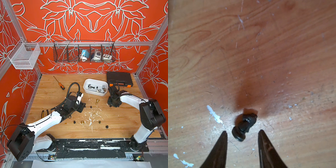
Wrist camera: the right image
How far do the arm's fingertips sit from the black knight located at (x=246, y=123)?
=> 1.5cm
